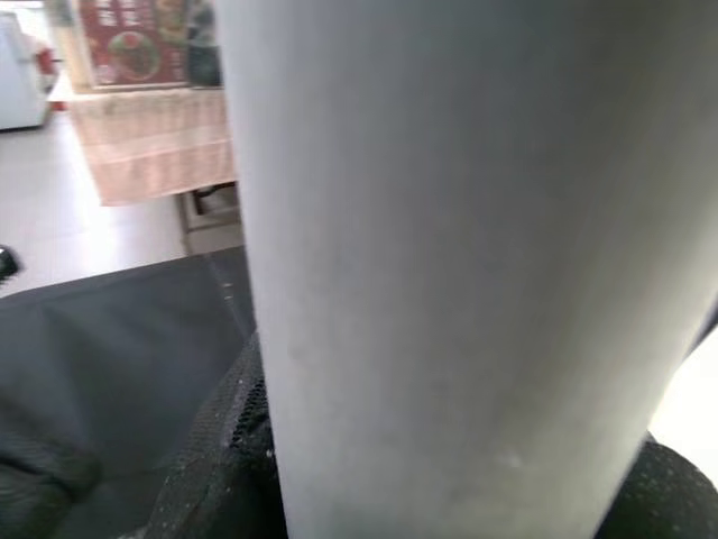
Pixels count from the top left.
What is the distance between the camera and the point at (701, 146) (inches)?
about 1.5 in
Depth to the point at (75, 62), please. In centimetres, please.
about 81.4 cm
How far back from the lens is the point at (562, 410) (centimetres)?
about 5.1 cm
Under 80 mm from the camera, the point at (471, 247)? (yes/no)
yes
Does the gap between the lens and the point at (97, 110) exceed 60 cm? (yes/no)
yes
